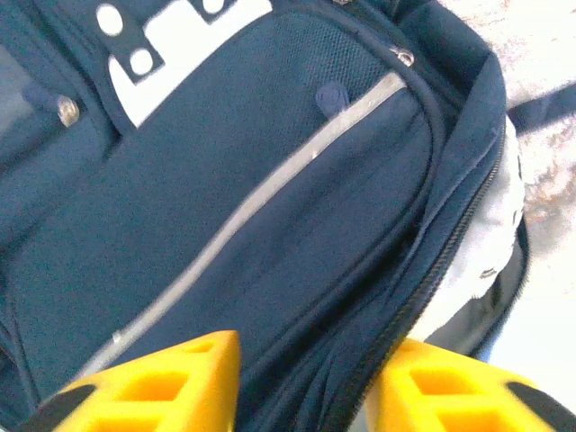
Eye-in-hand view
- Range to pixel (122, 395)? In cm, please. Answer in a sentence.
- Looking through the camera, pixel (122, 395) is about 6.2 cm away.
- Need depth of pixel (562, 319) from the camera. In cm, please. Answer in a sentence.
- Seen from the camera, pixel (562, 319) lies at a depth of 24.8 cm.
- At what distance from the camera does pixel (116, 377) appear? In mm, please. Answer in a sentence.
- From the lens, pixel (116, 377) is about 66 mm away.
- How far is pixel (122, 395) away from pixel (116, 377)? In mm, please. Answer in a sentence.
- Measured in 3D, the distance from pixel (122, 395) to pixel (116, 377) is 5 mm.
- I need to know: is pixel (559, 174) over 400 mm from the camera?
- No.
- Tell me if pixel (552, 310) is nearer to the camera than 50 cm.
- Yes.
